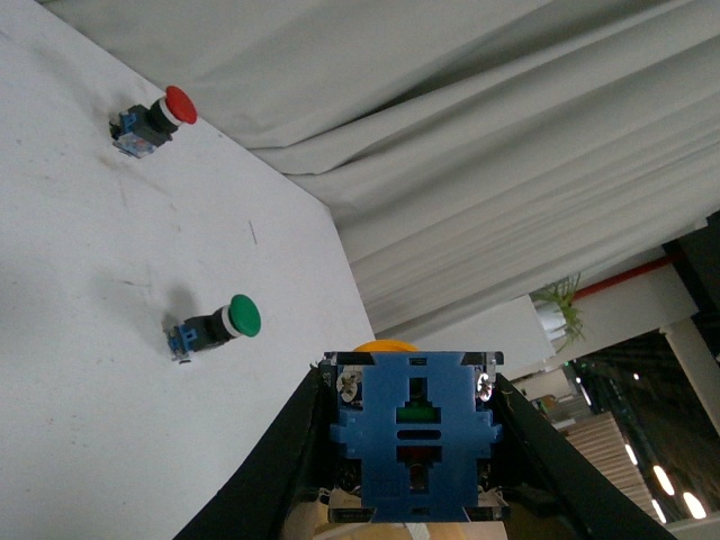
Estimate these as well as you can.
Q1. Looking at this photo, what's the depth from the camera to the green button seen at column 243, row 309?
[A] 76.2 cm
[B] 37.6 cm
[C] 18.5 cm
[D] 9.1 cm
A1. B

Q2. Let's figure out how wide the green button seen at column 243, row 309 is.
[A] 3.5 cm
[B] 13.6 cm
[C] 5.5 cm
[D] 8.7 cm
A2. A

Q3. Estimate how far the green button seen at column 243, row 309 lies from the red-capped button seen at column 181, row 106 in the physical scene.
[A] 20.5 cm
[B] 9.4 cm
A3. A

